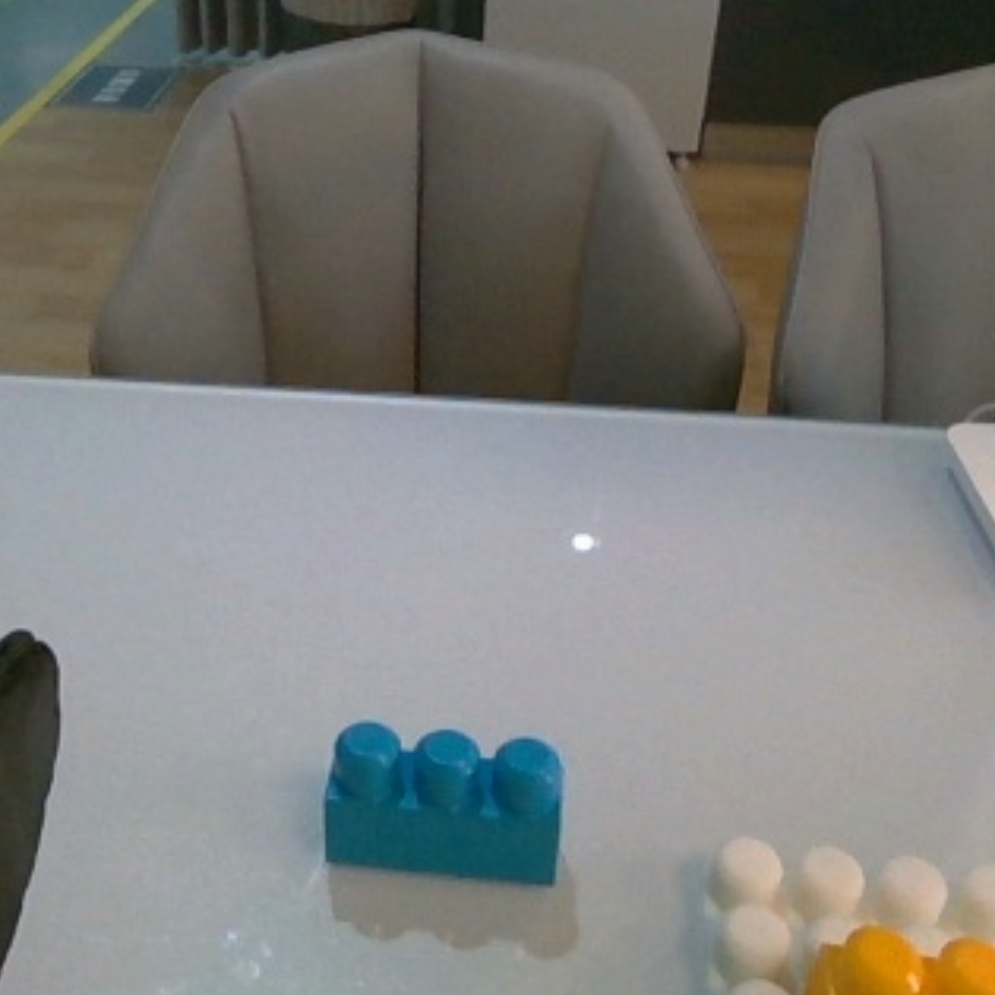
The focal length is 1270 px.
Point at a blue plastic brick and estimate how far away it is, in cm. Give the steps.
Location: (437, 807)
Edge pixels: (326, 792), (559, 813)
Span in pixels = sqrt((559 - 326)**2 + (813 - 792)**2) = 234 px
True span ~ 9.2 cm
Depth = focal length * true span / span in pixels = 1270 * 9.2 / 234 = 49.9 cm
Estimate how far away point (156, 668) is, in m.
0.632
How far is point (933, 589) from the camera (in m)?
0.708
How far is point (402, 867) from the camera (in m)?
0.514
